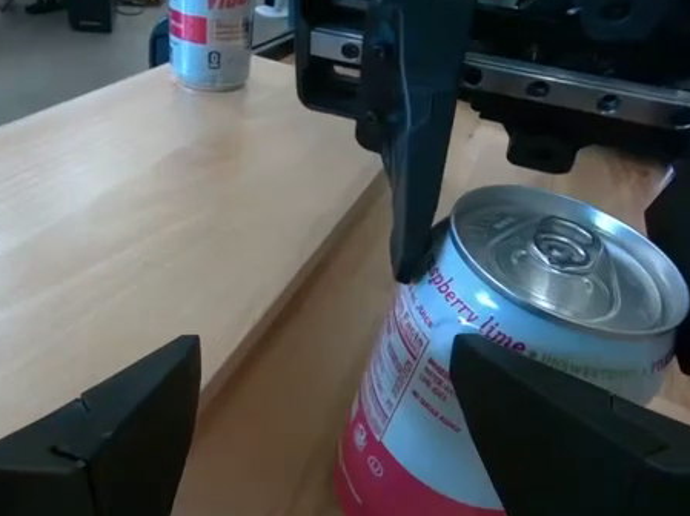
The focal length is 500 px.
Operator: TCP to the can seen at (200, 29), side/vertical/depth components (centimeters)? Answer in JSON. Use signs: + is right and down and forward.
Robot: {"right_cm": -6.7, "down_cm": -9.3, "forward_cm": 25.4}
